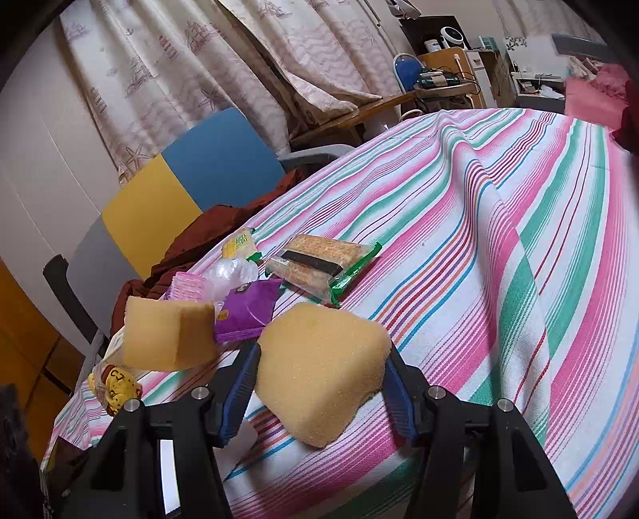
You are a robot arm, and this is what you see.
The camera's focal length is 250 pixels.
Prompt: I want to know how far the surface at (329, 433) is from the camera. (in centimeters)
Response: 9.3 centimeters

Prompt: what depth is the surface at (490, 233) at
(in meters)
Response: 0.109 meters

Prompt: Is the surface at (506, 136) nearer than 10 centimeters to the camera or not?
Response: No

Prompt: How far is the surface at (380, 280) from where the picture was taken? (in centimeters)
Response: 16.3 centimeters

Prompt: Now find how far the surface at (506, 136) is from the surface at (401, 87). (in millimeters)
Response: 1485 millimeters

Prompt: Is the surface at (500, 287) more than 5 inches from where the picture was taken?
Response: No

